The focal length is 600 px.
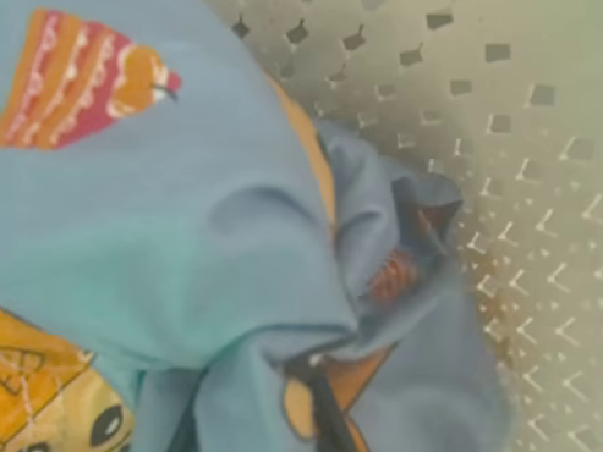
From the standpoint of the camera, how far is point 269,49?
0.116 meters

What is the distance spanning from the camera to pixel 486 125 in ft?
0.356

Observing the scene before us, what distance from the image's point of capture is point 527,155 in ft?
0.347

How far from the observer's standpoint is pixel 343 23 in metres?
0.105

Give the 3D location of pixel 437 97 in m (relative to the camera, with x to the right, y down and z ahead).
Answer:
(0.025, -0.024, 0.111)

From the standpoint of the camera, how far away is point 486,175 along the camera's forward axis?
11.7cm

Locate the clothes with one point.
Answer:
(72, 230)

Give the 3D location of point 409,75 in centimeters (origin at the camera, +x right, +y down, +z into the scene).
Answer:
(1.9, -2.7, 11.0)

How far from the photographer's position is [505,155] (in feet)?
0.360

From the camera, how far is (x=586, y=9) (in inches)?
3.24

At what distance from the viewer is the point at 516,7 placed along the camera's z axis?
0.287 feet
